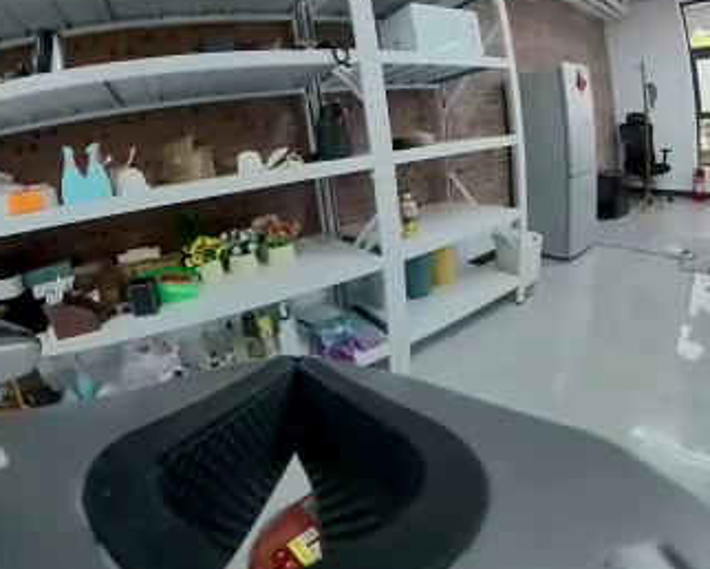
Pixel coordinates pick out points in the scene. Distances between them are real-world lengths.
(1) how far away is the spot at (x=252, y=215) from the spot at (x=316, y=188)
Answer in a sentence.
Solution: Taking depth into account, the spot at (x=316, y=188) and the spot at (x=252, y=215) are 38.2 cm apart.
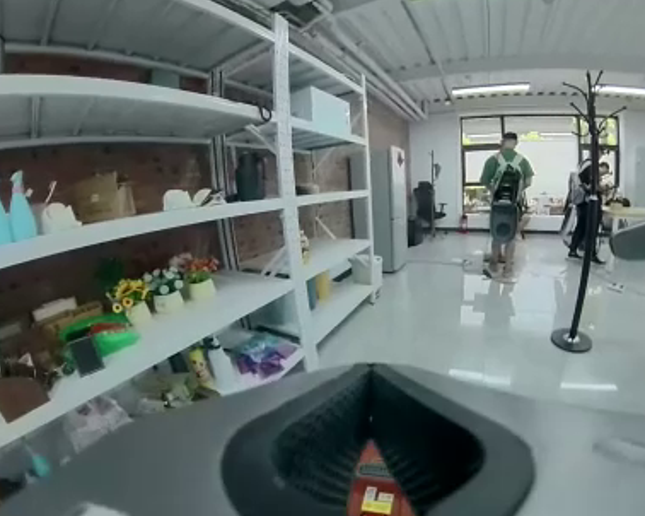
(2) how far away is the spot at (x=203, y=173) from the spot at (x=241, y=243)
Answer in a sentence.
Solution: Taking depth into account, the spot at (x=241, y=243) and the spot at (x=203, y=173) are 53.6 cm apart.
